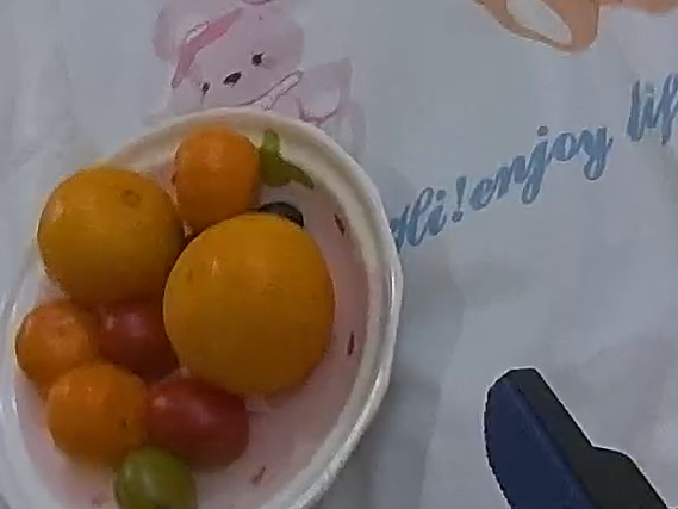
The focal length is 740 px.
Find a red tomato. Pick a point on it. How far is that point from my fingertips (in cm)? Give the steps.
Where the fingertips would meet: at (244, 387), depth ≈ 12.9 cm
Red tomato: at (196, 416), depth ≈ 25.3 cm
Ahead = object depth - fingertip depth = 25.3 - 12.9 = 12.4 cm
Right of the fingertips ≈ -1.6 cm
Down from the fingertips ≈ 4.6 cm
Straight-line distance = √(ahead² + right² + down²) = √(12.4² + (-1.6)² + 4.6²) = 13.3 cm
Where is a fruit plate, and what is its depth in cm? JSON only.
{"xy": [309, 427], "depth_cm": 24.7}
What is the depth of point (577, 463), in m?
0.084
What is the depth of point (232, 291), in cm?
24.0
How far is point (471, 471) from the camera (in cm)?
20.3
